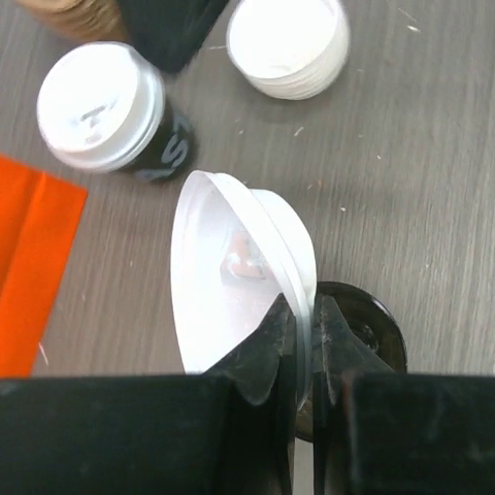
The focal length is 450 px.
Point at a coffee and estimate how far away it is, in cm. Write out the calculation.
Location: (114, 126)
Edges: (55, 155), (164, 88)
Size in the image = √((164 − 55)² + (155 − 88)²) = 128 px
Physical size ≈ 8.6 cm
Distance = focal length × physical size ÷ size in the image = 450 × 8.6 ÷ 128 = 30.2 cm
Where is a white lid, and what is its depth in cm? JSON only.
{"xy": [241, 246], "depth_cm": 15.4}
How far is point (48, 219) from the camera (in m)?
0.371
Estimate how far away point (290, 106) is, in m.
0.375
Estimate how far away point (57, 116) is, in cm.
29.6
